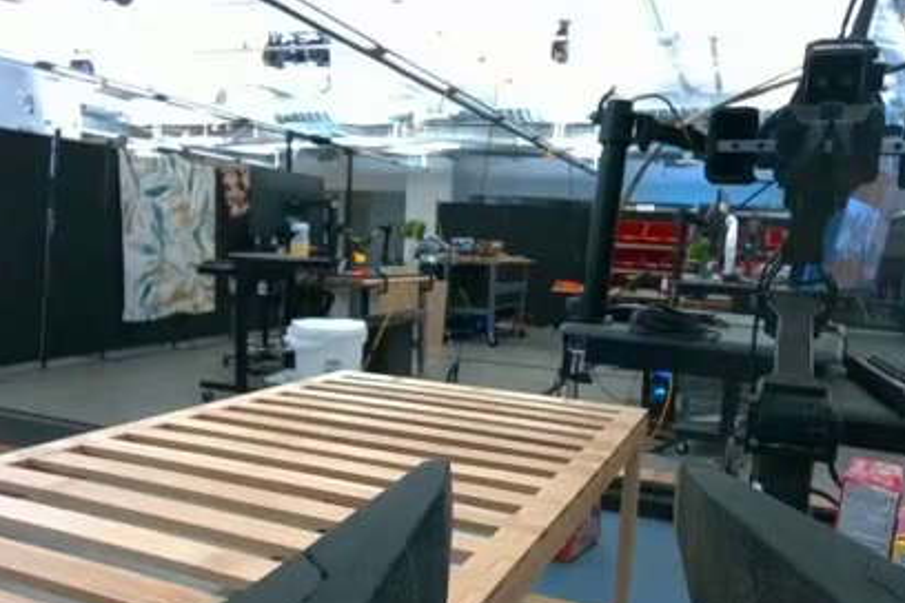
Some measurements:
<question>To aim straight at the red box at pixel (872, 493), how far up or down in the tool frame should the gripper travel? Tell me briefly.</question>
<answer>140 millimetres down in the tool frame.</answer>
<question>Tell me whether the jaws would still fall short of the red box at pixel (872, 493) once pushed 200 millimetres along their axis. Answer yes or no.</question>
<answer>yes</answer>
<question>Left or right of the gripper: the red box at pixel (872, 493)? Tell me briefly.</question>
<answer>right</answer>
